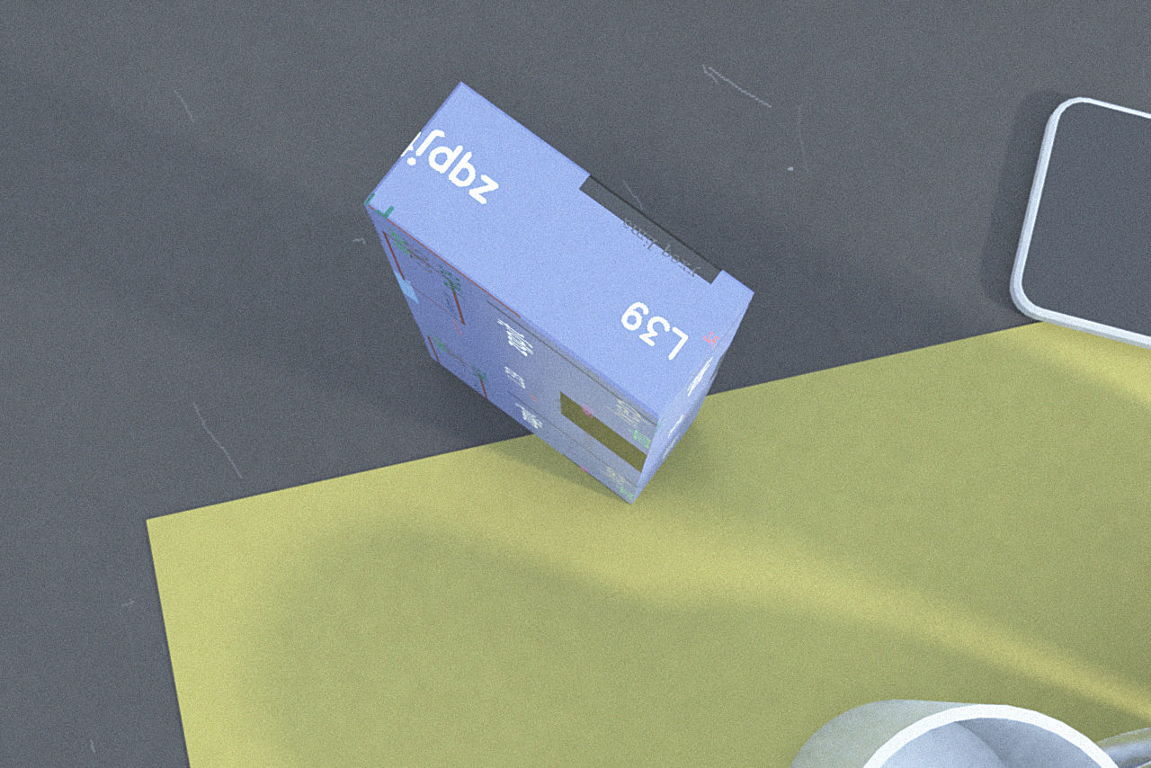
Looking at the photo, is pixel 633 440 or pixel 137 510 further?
pixel 137 510

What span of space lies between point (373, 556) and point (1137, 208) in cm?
26.7

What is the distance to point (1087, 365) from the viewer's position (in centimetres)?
52.9

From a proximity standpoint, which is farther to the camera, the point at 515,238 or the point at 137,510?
the point at 137,510

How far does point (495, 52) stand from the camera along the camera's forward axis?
1.799 feet

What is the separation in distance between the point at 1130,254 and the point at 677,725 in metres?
0.207

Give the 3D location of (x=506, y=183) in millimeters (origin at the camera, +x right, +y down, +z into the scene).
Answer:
(-15, -43, 357)

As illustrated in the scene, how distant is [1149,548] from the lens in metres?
0.519

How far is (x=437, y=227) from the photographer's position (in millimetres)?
355

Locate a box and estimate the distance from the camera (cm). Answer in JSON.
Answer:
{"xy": [553, 291], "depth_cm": 35.3}

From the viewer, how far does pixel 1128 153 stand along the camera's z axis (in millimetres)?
533

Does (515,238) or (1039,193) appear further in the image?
(1039,193)

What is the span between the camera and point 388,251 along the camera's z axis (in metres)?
0.394

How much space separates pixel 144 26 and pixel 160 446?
5.56 inches

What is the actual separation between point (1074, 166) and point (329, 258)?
242 mm

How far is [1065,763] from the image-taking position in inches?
16.94

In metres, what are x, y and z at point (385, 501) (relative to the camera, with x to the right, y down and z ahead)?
(-0.060, 0.037, 0.521)

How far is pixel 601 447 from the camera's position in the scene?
447 millimetres
